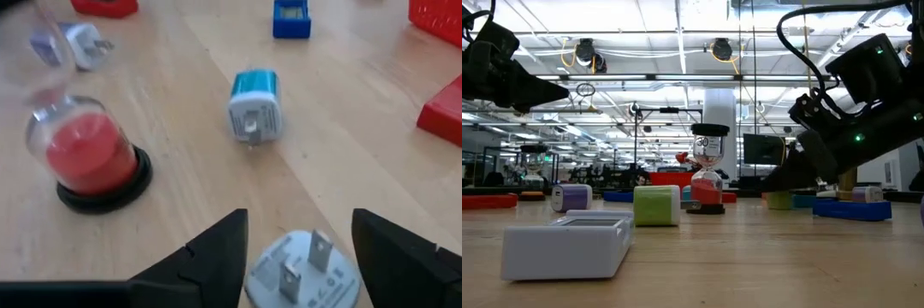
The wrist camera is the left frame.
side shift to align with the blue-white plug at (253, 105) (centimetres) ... 2.0 left
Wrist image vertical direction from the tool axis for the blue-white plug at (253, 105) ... up
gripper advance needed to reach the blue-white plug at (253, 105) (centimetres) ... 6.9
